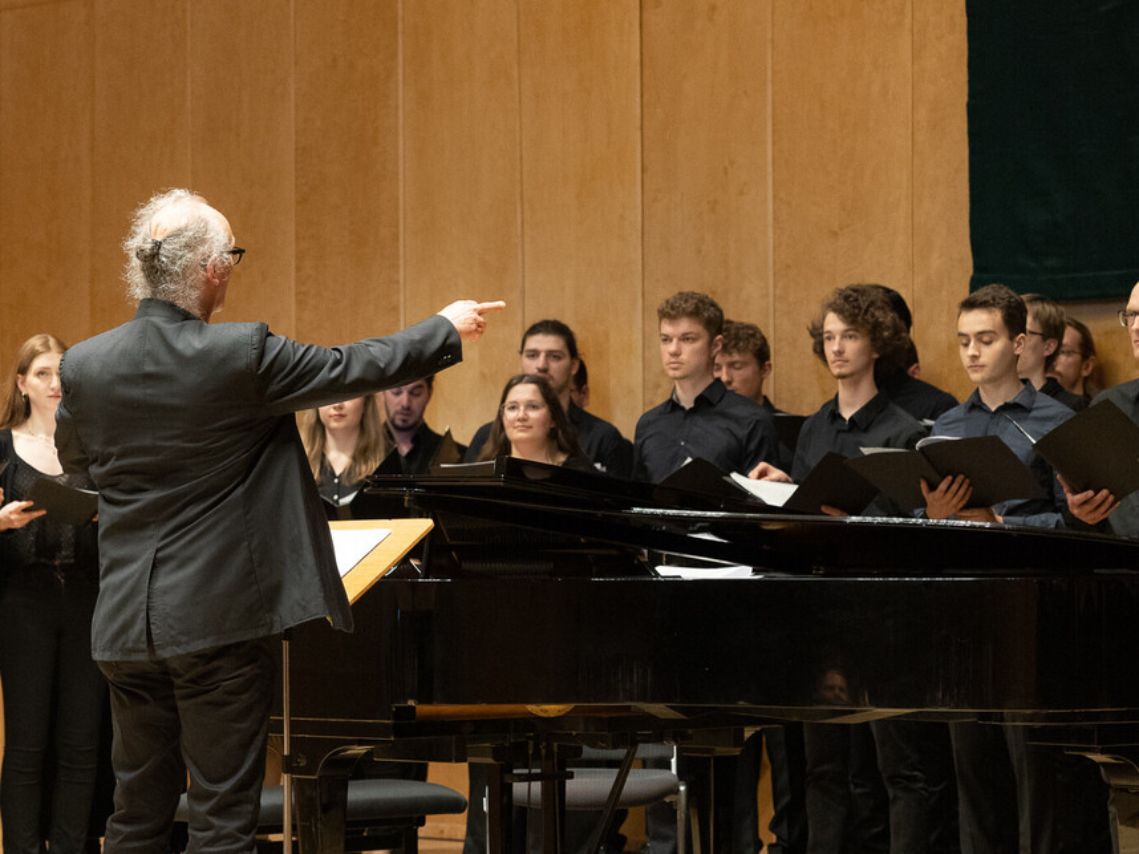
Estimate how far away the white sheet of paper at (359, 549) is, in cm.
652.3
